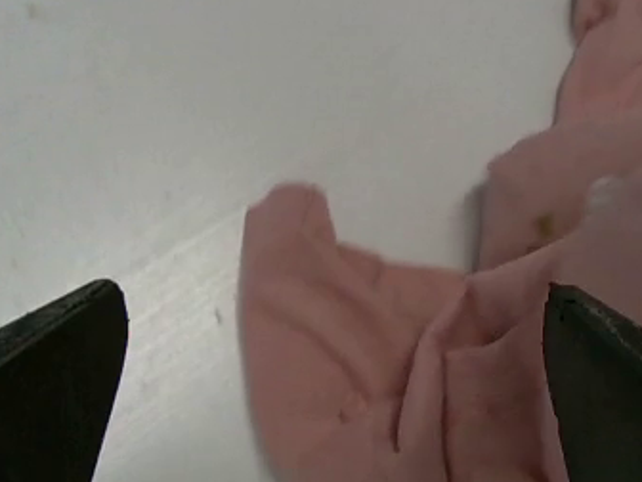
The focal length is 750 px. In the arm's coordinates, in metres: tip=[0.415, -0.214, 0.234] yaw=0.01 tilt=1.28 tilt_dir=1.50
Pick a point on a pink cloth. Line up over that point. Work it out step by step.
Pink cloth: pixel (438, 438)
Spot straight below the gripper: (231, 423)
Gap right in the picture ≈ 0.090 m
Gap up in the picture ≈ -0.007 m
Picture right, in the arm's axes = (cos(yaw), sin(yaw)) = (cos(0.01), sin(0.01)) = (1.000, 0.010)
Picture up, in the arm's axes = (-sin(yaw), cos(yaw)) = (-0.010, 1.000)
Move = gap right * picture right + gap up * picture up = 0.090 * (1.000, 0.010) + (-0.007) * (-0.010, 1.000) = (0.090, -0.006) m
New position = tip + move = (0.415, -0.214) + (0.090, -0.006) = (0.505, -0.220) m
Length of the move = sqrt(0.090^2 + (-0.006)^2) = 0.090 m
Lined up already (within 0.02 m)? 0.090 >= 0.02, so no
